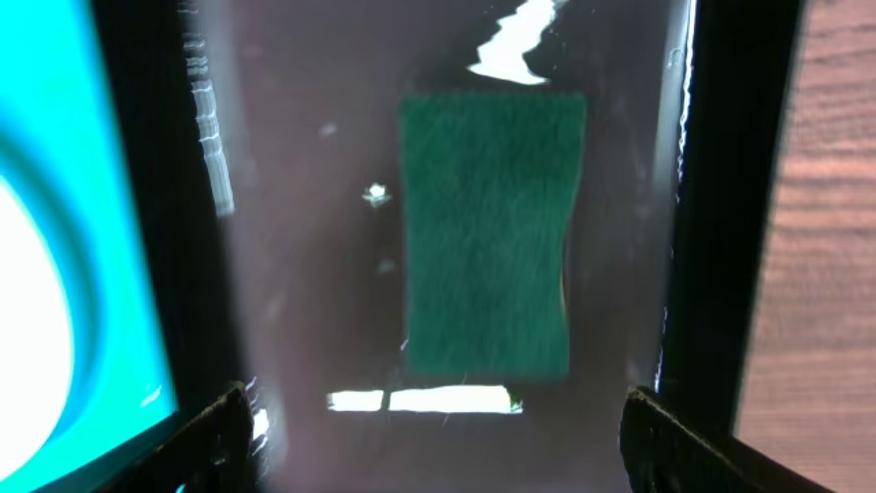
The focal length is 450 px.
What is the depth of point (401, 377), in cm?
18.1
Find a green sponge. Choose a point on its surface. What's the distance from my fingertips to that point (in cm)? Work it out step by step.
Where the fingertips would meet: pixel (433, 408), depth ≈ 9.5 cm
Green sponge: pixel (490, 144), depth ≈ 12.7 cm
Ahead = object depth − fingertip depth = 12.7 − 9.5 = 3.2 cm
Right of the fingertips ≈ 1.6 cm
Down from the fingertips ≈ -6.4 cm
Straight-line distance = √(ahead² + right² + down²) = √(3.2² + 1.6² + (-6.4)²) = 7.3 cm
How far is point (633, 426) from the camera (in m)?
0.089
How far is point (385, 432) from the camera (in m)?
0.188
